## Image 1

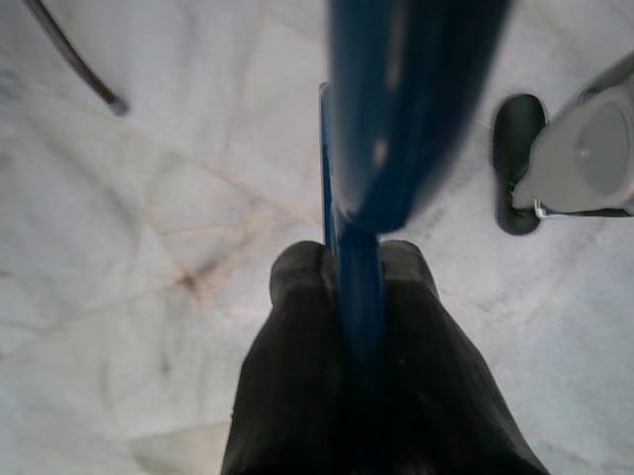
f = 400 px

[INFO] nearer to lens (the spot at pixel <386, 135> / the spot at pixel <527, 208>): the spot at pixel <386, 135>
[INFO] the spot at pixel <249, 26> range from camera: 590mm
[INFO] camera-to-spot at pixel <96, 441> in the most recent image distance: 841mm
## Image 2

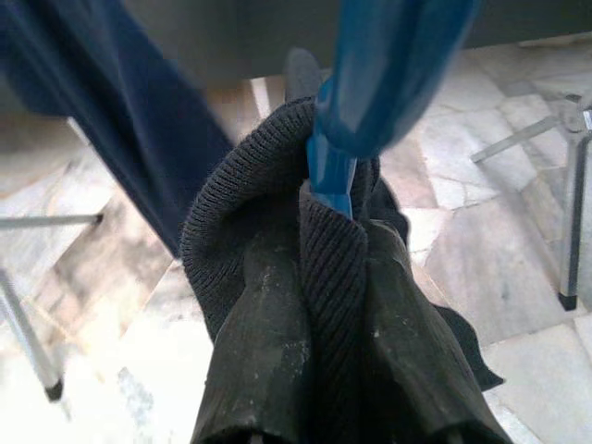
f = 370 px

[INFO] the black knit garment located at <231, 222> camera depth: 95mm
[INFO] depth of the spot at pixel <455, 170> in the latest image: 929mm
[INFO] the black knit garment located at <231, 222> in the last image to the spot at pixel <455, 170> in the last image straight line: 943mm
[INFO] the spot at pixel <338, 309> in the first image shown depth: 71mm
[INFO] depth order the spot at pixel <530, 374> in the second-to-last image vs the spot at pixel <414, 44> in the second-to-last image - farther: the spot at pixel <530, 374> in the second-to-last image
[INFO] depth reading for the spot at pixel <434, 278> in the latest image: 783mm
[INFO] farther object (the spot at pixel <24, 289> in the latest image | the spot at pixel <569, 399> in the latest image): the spot at pixel <24, 289> in the latest image
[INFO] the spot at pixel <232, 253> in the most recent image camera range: 99mm
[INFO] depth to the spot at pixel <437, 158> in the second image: 957mm
